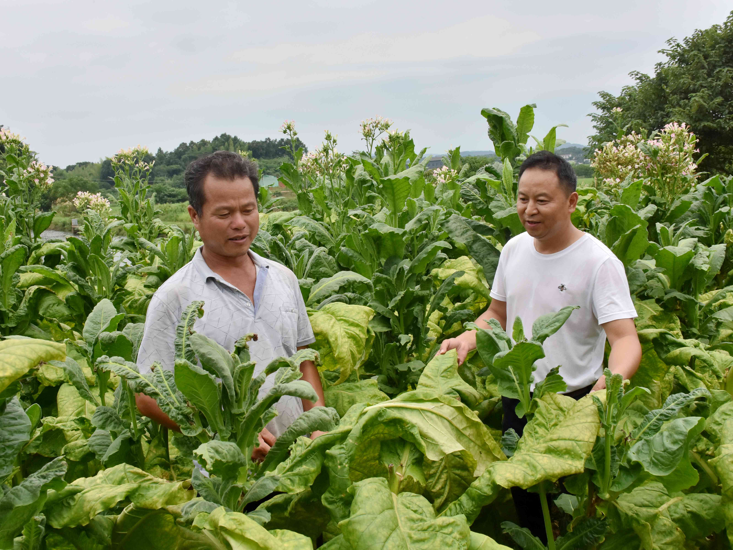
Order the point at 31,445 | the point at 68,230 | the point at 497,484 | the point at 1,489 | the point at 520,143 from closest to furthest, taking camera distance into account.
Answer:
the point at 1,489 → the point at 497,484 → the point at 31,445 → the point at 520,143 → the point at 68,230

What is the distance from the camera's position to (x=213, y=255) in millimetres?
2035

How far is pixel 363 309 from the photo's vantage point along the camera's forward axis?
8.16 ft

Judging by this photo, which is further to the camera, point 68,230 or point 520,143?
point 68,230

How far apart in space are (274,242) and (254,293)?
1039 millimetres

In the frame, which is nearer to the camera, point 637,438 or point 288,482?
point 288,482

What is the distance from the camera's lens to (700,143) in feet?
99.5

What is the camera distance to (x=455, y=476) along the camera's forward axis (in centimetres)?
144

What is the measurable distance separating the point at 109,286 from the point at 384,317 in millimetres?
1652

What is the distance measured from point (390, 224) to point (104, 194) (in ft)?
17.7

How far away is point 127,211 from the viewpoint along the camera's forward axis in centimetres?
577

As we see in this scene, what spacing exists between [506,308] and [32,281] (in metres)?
2.75

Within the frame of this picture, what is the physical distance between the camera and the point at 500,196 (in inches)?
138

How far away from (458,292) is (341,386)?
1232 millimetres

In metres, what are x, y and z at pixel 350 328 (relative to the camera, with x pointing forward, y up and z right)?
(2.39, -0.23, -0.07)

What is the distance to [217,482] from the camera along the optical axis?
1122 millimetres

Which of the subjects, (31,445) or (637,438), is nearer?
(637,438)

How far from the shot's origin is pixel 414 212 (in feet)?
11.0

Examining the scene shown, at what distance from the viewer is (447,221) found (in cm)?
355

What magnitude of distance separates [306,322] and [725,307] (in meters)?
2.36

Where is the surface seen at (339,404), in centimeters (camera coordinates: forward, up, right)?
(238, -54, -11)

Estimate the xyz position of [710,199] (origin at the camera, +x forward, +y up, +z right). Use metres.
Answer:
(4.51, 0.60, 2.70)

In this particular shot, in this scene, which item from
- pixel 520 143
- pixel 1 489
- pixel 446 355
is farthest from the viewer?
pixel 520 143
